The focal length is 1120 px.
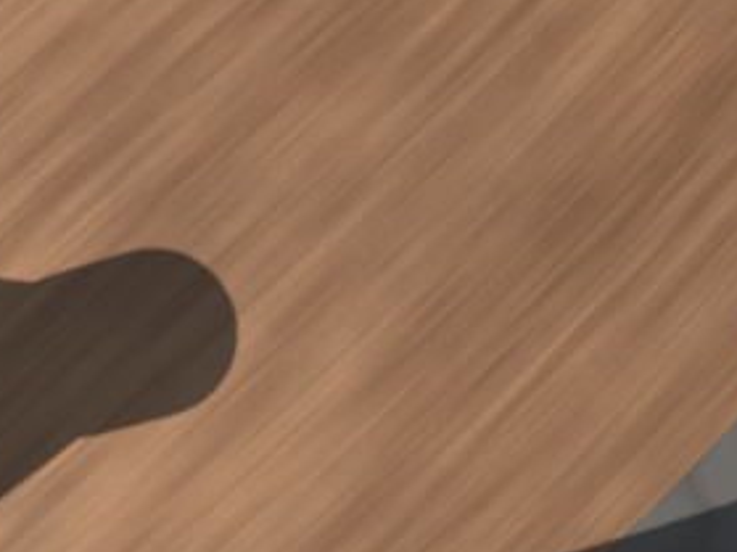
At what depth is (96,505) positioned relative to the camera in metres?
0.23

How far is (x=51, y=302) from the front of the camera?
0.738 ft

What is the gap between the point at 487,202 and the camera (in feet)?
0.80

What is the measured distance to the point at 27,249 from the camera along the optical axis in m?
0.23

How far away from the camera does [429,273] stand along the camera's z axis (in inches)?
9.42

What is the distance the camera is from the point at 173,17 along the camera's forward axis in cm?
23.2

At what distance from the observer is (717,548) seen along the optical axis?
0.25 metres

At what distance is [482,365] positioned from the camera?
240mm

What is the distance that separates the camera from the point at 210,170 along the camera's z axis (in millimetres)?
232
